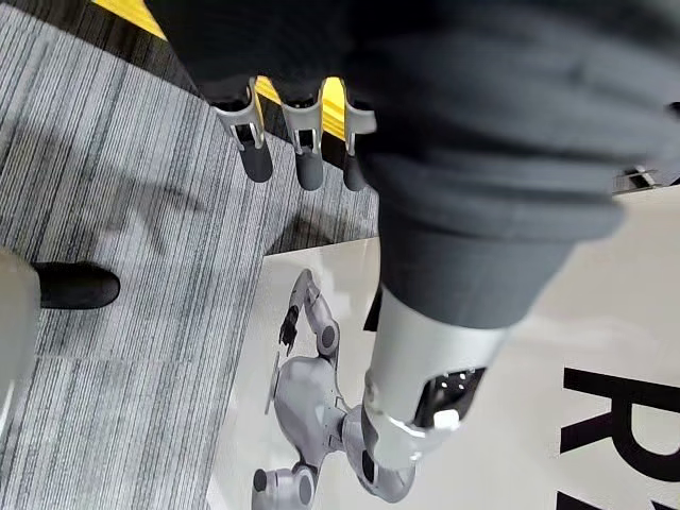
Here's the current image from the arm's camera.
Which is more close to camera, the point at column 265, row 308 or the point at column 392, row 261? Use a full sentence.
In the comparison between the point at column 265, row 308 and the point at column 392, row 261, the closer to the camera is the point at column 392, row 261.
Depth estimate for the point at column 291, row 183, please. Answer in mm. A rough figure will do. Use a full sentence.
Relative to the camera, the point at column 291, row 183 sits at a depth of 726 millimeters.
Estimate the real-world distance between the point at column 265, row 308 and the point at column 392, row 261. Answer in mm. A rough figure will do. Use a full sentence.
The point at column 265, row 308 and the point at column 392, row 261 sit about 605 millimeters from each other.
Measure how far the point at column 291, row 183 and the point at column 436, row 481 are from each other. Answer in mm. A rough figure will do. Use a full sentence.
Between the point at column 291, row 183 and the point at column 436, row 481, the distance is 620 millimeters.
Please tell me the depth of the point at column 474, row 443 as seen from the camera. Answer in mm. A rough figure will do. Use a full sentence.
The depth of the point at column 474, row 443 is 247 millimeters.
